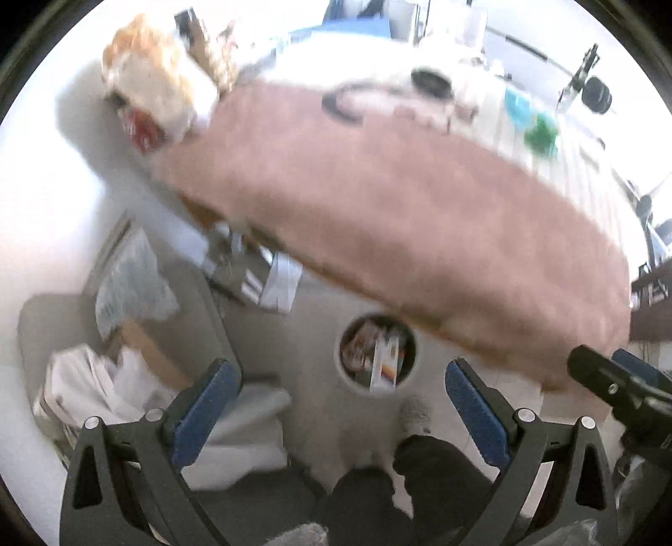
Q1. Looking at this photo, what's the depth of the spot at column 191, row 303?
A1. 57.7 centimetres

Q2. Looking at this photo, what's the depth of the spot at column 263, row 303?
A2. 103.2 centimetres

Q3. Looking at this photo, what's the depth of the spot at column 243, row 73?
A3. 42.3 centimetres

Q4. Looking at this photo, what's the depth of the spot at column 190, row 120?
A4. 36.7 centimetres

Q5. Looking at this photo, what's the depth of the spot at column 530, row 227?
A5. 31.8 centimetres

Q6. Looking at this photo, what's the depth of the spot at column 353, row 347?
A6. 76.9 centimetres

